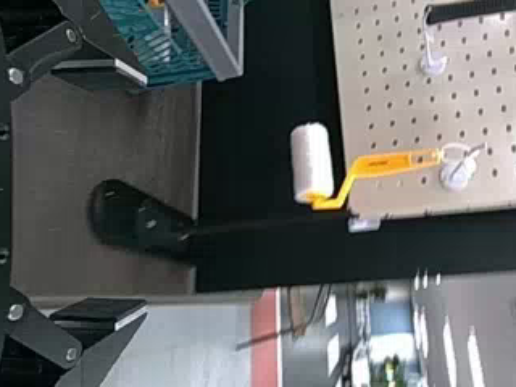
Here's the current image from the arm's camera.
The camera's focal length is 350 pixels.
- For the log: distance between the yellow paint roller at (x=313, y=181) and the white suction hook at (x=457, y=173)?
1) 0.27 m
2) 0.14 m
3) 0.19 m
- 3
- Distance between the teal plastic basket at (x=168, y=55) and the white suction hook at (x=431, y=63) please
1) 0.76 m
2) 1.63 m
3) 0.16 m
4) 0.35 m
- 4
